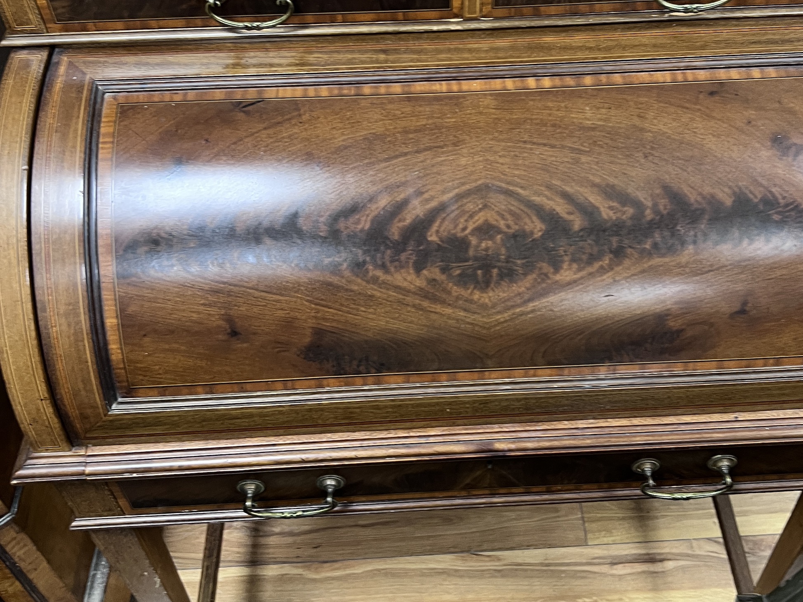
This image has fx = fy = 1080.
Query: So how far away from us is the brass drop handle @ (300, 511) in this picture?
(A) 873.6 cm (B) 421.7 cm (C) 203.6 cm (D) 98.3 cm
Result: D
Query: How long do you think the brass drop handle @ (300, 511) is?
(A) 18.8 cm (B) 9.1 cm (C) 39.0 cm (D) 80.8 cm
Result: B
